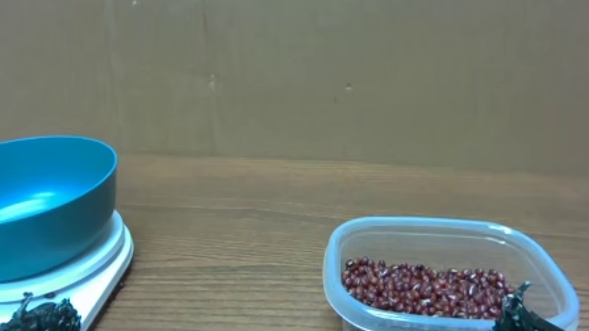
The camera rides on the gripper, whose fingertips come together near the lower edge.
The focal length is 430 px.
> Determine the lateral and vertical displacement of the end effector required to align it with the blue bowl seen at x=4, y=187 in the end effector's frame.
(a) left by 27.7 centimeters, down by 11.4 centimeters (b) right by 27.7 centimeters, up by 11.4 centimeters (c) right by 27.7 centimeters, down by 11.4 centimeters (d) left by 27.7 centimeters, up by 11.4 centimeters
(a)
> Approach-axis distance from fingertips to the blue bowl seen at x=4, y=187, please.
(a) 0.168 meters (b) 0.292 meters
(b)
